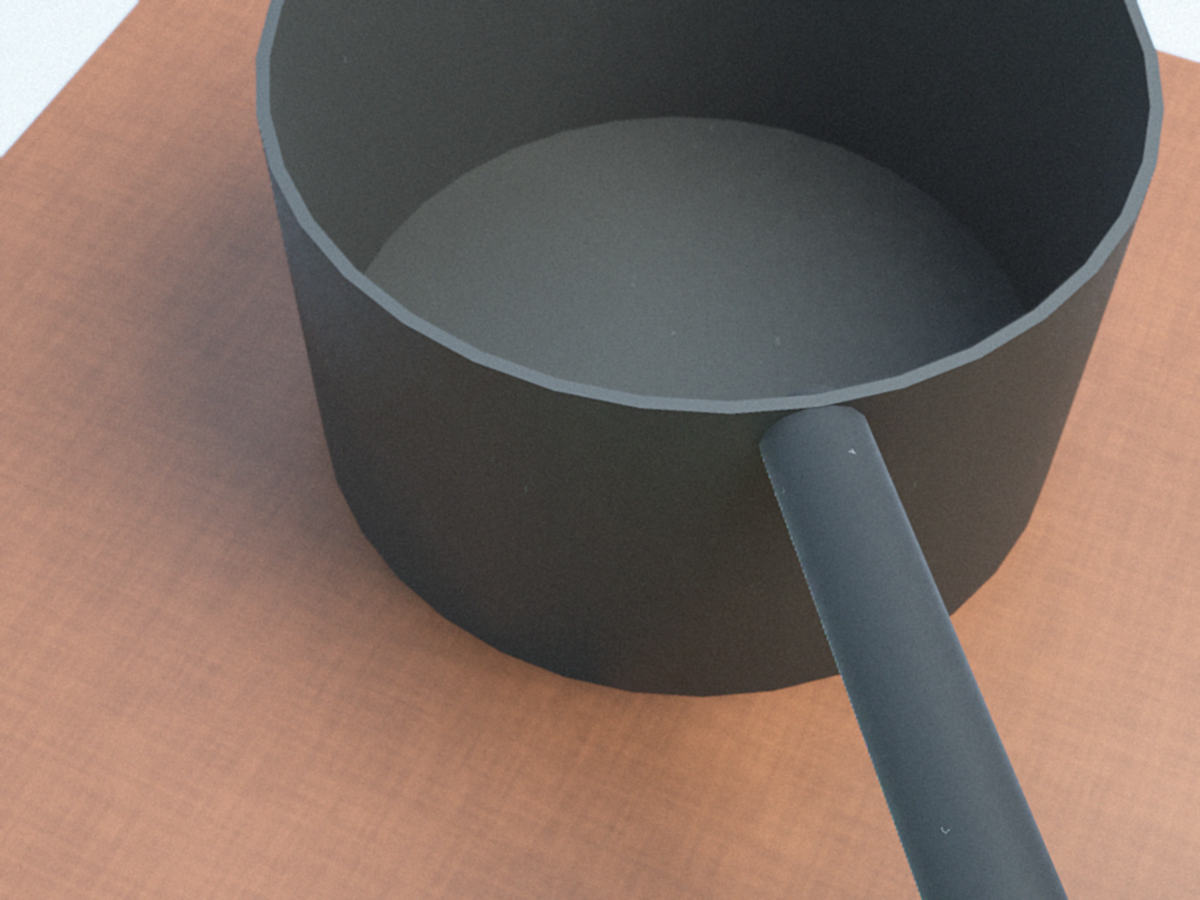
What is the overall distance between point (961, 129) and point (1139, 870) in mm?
205

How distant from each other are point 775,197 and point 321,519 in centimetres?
16.1

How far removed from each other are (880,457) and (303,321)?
5.86 inches

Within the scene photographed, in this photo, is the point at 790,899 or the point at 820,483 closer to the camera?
the point at 820,483

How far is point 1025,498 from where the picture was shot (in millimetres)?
499

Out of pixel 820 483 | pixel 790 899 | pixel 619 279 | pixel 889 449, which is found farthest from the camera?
pixel 619 279

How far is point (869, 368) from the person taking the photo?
0.552 metres

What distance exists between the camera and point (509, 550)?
0.463m

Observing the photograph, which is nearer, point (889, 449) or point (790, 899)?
point (889, 449)

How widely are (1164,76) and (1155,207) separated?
55 mm

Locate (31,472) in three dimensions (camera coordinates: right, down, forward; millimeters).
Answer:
(-146, 6, 535)

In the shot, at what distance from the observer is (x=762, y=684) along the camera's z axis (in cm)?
49.5

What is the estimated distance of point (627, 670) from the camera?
49.0 centimetres

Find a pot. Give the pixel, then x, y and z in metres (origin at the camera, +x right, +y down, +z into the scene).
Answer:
(718, 279), at (0.032, -0.047, 0.570)

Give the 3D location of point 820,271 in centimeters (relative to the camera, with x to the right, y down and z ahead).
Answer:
(6.0, -4.9, 57.2)

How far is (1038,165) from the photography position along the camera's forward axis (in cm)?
53.7

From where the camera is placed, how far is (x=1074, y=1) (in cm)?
49.7

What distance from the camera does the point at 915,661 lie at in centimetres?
35.6
